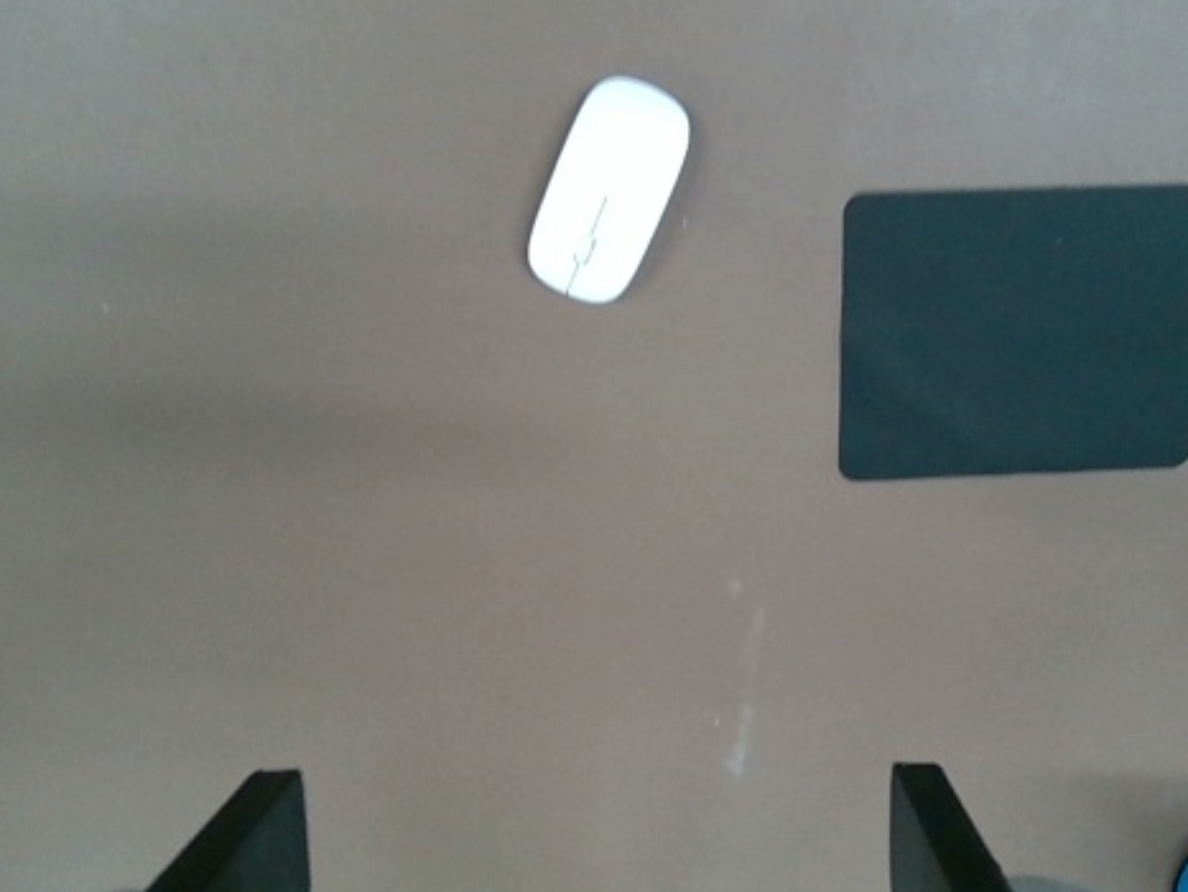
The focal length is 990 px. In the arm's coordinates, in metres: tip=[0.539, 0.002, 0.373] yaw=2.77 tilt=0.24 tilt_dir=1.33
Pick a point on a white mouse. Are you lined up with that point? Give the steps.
White mouse: at (610, 225)
Spot straight below the gripper: (620, 295)
Error right in the picture ≈ -0.003 m
Error up in the picture ≈ 0.038 m
Picture right, in the arm's axes = (cos(yaw), sin(yaw)) = (cos(2.77), sin(2.77)) = (-0.932, 0.363)
Picture up, in the arm's axes = (-sin(yaw), cos(yaw)) = (-0.363, -0.932)
Move = error right × picture right + error up × picture up = -0.003 × (-0.932, 0.363) + 0.038 × (-0.363, -0.932) = (-0.011, -0.037) m
Target = tip + move = (0.539, 0.002) + (-0.011, -0.037) = (0.528, -0.035) m
Distance to move = √((-0.011)² + (-0.037)²) = 0.039 m
Lined up (within 0.02 m)? 0.039 ≥ 0.02, so no
